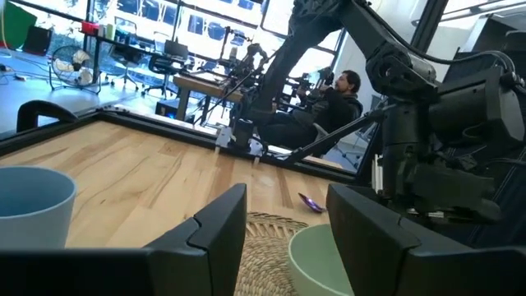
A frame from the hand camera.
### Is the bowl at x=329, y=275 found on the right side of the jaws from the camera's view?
Yes.

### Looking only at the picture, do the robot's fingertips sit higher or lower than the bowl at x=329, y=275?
Higher.

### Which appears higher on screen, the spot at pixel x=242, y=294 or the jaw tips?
The jaw tips.

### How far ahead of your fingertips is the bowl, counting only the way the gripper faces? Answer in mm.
170 millimetres.

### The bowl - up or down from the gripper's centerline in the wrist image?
Down.

